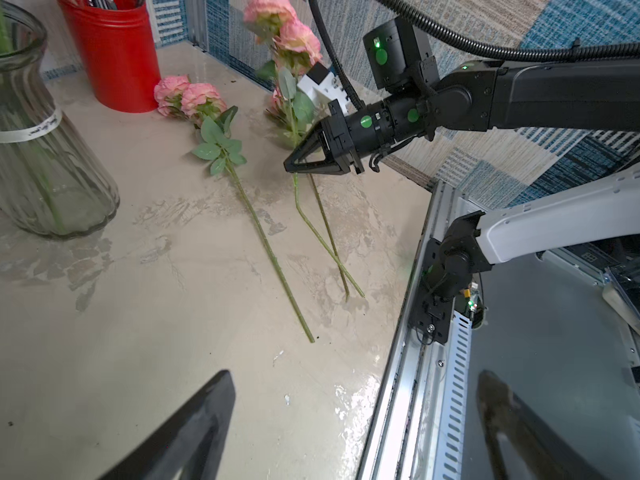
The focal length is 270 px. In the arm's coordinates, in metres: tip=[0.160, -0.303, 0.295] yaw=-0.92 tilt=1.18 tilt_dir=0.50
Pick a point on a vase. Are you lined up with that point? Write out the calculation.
Vase: pixel (51, 185)
Where the gripper would land if it went straight down: (277, 440)
Error right in the image ≈ -0.279 m
Error up in the image ≈ 0.196 m
Image right, in the arm's axes = (cos(yaw), sin(yaw)) = (cos(-0.92), sin(-0.92)) = (0.606, -0.796)
Image up, in the arm's axes = (-sin(yaw), cos(yaw)) = (0.796, 0.606)
Move = error right * image right + error up * image up = -0.279 * (0.606, -0.796) + 0.196 * (0.796, 0.606) = (-0.013, 0.341) m
Target = tip + move = (0.160, -0.303) + (-0.013, 0.341) = (0.147, 0.038) m
Length of the move = sqrt((-0.013)^2 + 0.341^2) = 0.341 m
Lined up (within 0.02 m)? 0.341 >= 0.02, so no
